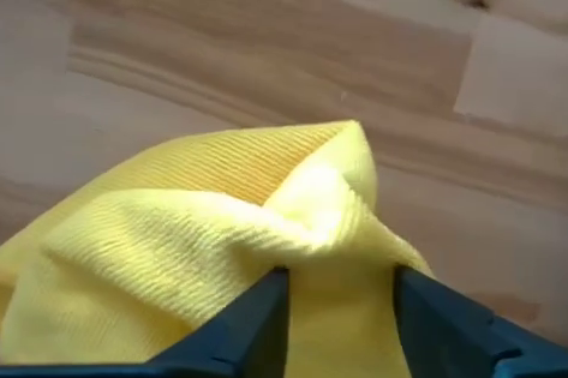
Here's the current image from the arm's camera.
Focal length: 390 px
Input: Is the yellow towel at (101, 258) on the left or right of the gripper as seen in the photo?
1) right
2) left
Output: 2
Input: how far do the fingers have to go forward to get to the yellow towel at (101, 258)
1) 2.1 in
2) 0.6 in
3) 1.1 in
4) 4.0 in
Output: 2
